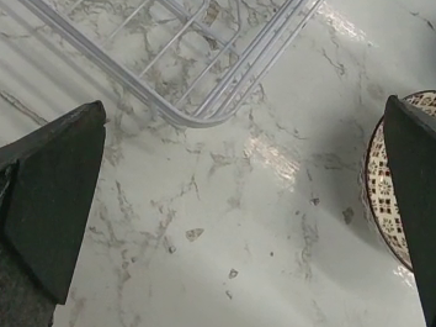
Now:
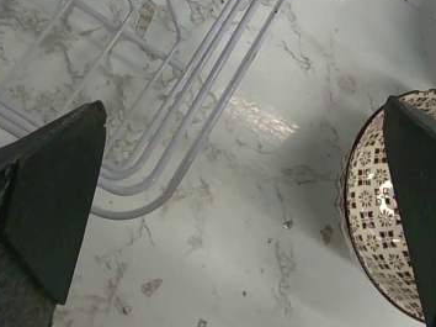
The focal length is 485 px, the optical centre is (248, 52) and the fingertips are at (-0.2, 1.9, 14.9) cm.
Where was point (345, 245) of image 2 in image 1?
[365, 225]
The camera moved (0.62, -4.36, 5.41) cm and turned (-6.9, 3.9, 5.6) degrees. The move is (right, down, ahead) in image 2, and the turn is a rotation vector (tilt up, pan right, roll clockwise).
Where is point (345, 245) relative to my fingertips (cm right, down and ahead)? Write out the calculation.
Same point in image 1: (365, 225)
Lens distortion: small
Without the rotation = (365, 225) rotated by (6.9, -3.9, -5.6) degrees = (340, 150)
Disparity in y = 150 - 245 = -95 px
Pixels from centre = 150 - 52 = 98 px
Depth = (focal length · move down - pixels from centre · move ahead) / disparity = (485 · (-4.36) - 98 · 5.41) / (-95) = (-2114.6 - 530.18) / (-95) = -2644.78 / (-95) = 27.8 cm
Right of the camera = (x - centre x) · depth / focal length = (345 - 248) · 27.8 / 485 = 5.6 cm
Down from the camera = (y - centre y) · depth / focal length = (245 - 52) · 27.8 / 485 = 11.1 cm
From the fingertips = (right, down, depth) - fingertips = (5.6, 11.1, 27.8) - (-0.2, 1.9, 14.9) = (5.8, 9.2, 12.9) cm
Between the fingers? no
